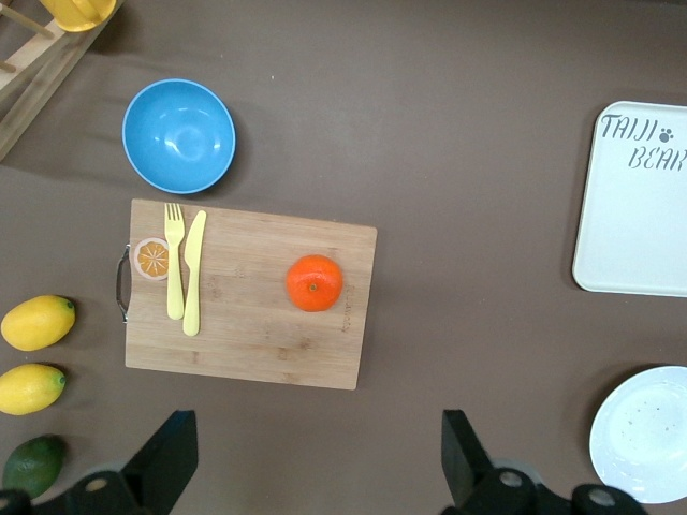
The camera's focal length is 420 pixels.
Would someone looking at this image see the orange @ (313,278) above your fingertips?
Yes.
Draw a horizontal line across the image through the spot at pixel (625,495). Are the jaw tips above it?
Yes.
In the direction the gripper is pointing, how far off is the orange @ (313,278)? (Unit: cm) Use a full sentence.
Moving straight along its axis, the tool tip reaches the level of the orange @ (313,278) after 35.5cm.
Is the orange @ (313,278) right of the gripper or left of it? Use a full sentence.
Relative to the end effector, the orange @ (313,278) falls on the left.
